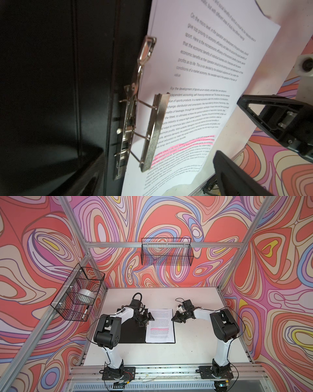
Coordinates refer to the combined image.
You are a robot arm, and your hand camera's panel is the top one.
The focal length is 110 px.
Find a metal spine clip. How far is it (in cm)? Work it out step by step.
Location: (152, 134)
Endpoints: (124, 106), (164, 116)
Size in the image = √((164 - 124)² + (116 - 106)²) = 41 px
True size ≈ 3.1 cm
Depth = focal length × true size / size in the image = 110 × 3.1 / 41 = 8.3 cm
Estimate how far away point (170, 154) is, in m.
0.161
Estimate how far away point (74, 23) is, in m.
0.054
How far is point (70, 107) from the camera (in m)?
0.068
